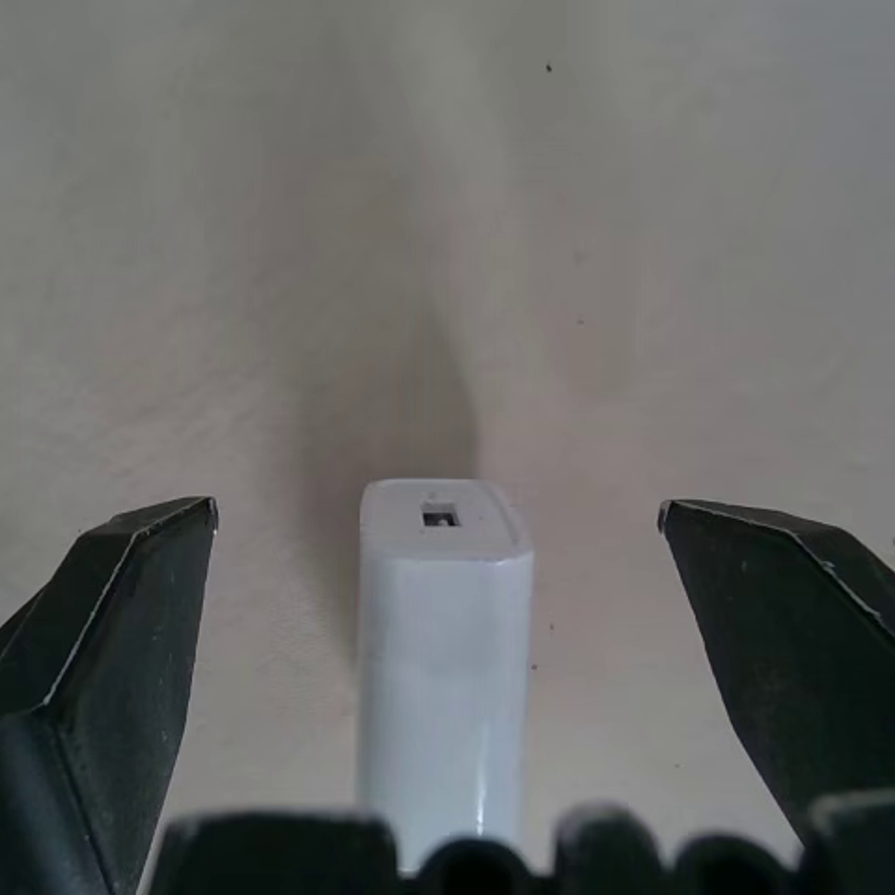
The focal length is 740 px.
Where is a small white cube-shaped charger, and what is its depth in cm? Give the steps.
Pixel: (444, 653)
Edges: (359, 673), (525, 676)
Apparent size = sqrt((525 - 359)^2 + (676 - 673)^2) = 166 px
True size: about 2.4 cm
Depth = focal length * true size / apparent size = 740 * 2.4 / 166 = 10.7 cm
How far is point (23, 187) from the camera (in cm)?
11.6
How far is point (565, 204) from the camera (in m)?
0.118
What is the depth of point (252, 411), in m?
0.126
